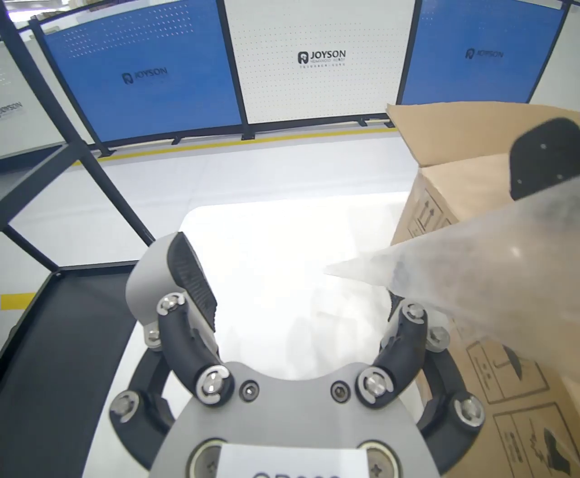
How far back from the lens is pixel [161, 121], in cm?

Looks like 198.6 centimetres.

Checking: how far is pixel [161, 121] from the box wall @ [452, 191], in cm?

It's about 254.6 centimetres.

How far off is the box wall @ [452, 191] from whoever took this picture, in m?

About 0.158 metres from the camera.

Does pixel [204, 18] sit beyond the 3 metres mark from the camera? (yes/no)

no

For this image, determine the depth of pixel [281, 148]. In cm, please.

The camera is 195.9 centimetres from pixel [281, 148].

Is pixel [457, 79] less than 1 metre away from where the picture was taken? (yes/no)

no

